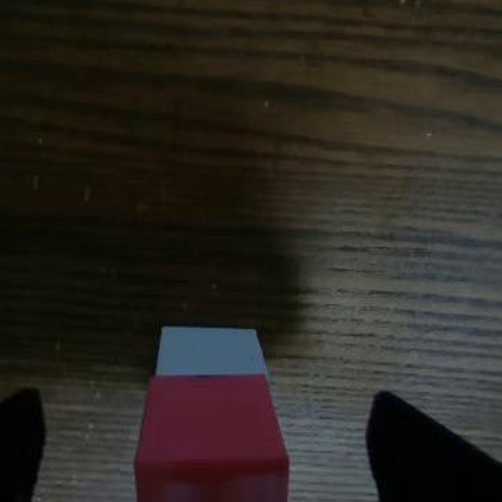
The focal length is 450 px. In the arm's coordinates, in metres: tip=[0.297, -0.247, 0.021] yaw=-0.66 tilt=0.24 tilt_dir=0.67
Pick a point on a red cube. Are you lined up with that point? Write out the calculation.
Red cube: pixel (211, 459)
Going straight down, the gripper lands at: (201, 418)
Gap right in the picture ≈ 0.001 m
Gap up in the picture ≈ 0.006 m (as if seen from straight overhead; perspective puts the point's pixel below the landing spot)
Picture right, in the arm's axes = (cos(yaw), sin(yaw)) = (cos(-0.66), sin(-0.66)) = (0.790, -0.613)
Picture up, in the arm's axes = (-sin(yaw), cos(yaw)) = (0.613, 0.790)
Move = gap right · picture right + gap up · picture up = 0.001 · (0.790, -0.613) + 0.006 · (0.613, 0.790) = (0.004, 0.004) m
Target = tip + move = (0.297, -0.247) + (0.004, 0.004) = (0.301, -0.243) m
Distance to move = √(0.004² + 0.004²) = 0.006 m
Lined up (within 0.02 m)? 0.006 < 0.02, so yes
